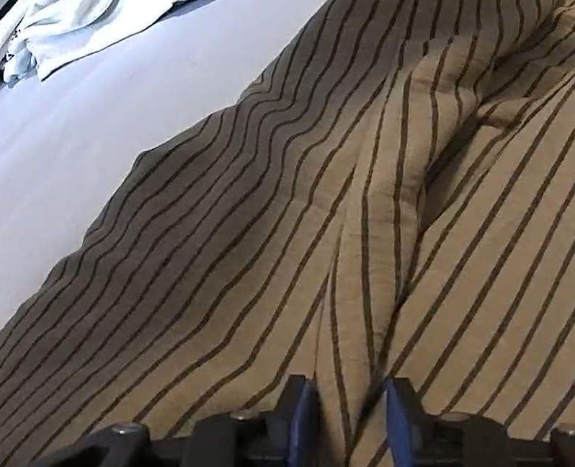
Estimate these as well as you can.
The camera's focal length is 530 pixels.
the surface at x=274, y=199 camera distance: 20 centimetres.
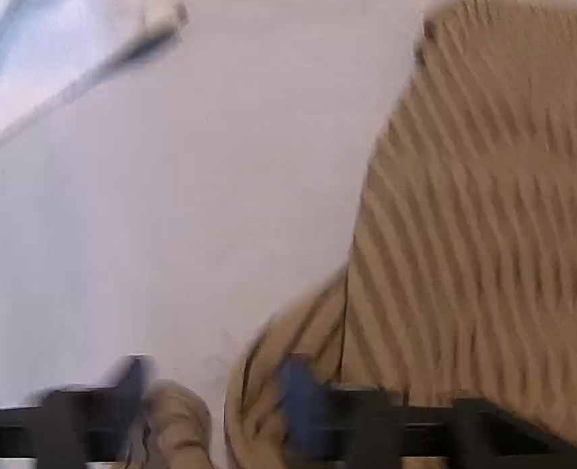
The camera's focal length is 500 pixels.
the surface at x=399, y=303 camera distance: 23 centimetres.
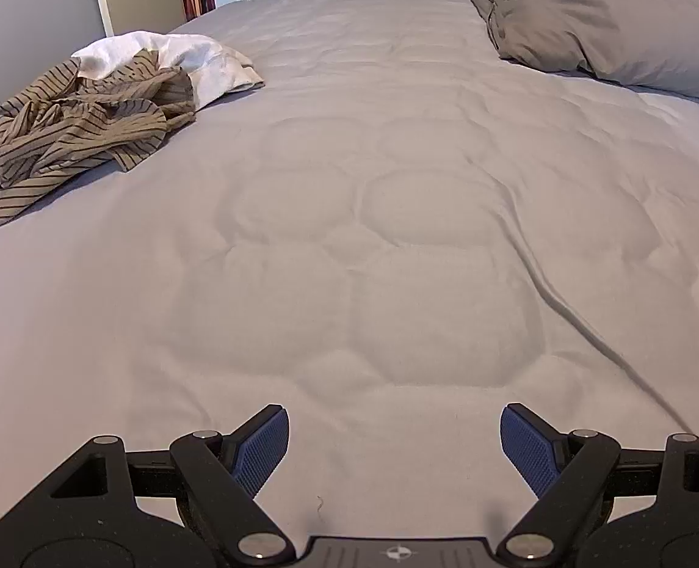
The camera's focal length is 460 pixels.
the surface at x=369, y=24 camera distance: 86 centimetres.
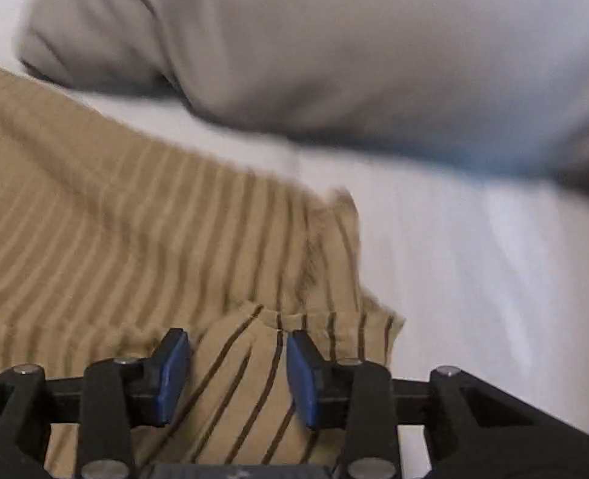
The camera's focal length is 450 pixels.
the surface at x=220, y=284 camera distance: 20 centimetres.
